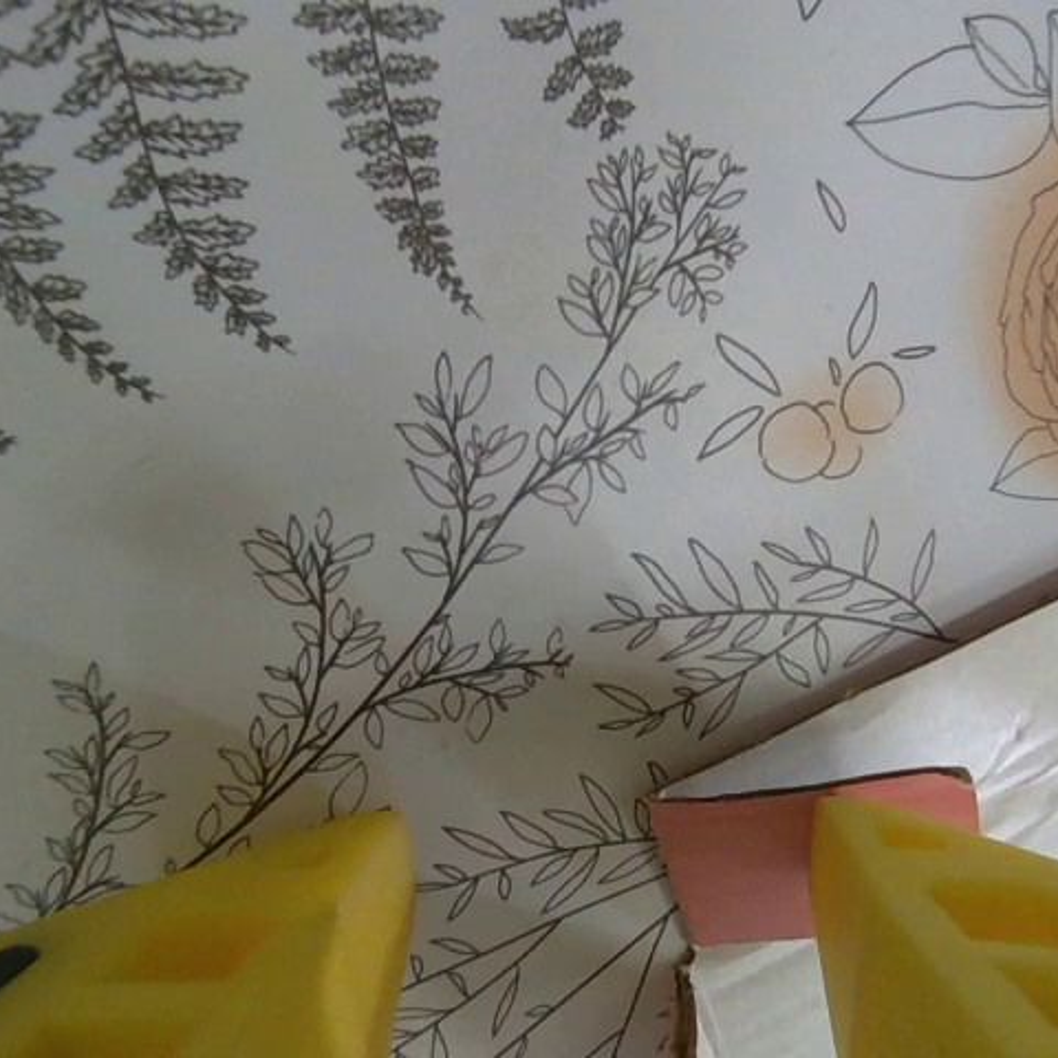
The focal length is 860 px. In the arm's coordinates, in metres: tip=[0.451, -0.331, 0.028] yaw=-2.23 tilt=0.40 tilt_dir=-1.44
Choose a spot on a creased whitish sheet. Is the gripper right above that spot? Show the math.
Creased whitish sheet: pixel (629, 373)
Going straight down, the gripper lands at: (589, 816)
Gap right in the picture ≈ 0.005 m
Gap up in the picture ≈ 0.051 m
Picture right, in the arm's axes = (cos(yaw), sin(yaw)) = (cos(-2.23), sin(-2.23)) = (-0.612, -0.790)
Picture up, in the arm's axes = (-sin(yaw), cos(yaw)) = (0.790, -0.612)
Move = gap right × picture right + gap up × picture up = 0.005 × (-0.612, -0.790) + 0.051 × (0.790, -0.612) = (0.037, -0.035) m
New position = tip + move = (0.451, -0.331) + (0.037, -0.035) = (0.488, -0.366) m
Distance to move = √(0.037² + (-0.035)²) = 0.051 m
Lined up (within 0.02 m)? 0.051 ≥ 0.02, so no
